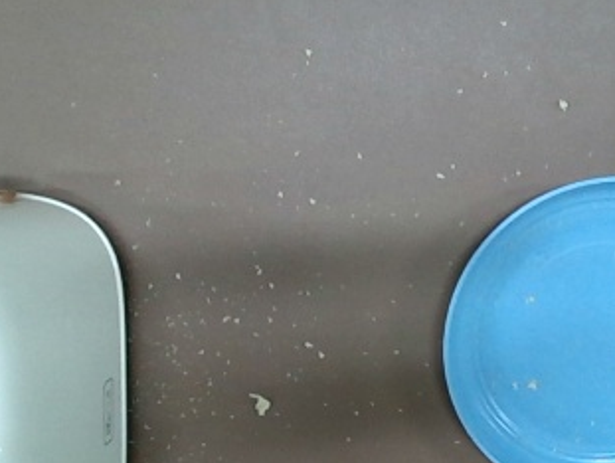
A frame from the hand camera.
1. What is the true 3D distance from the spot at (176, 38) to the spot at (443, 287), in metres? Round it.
0.21 meters
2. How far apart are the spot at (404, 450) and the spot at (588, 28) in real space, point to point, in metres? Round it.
0.27 meters
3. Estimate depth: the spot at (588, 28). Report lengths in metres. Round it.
0.43 meters
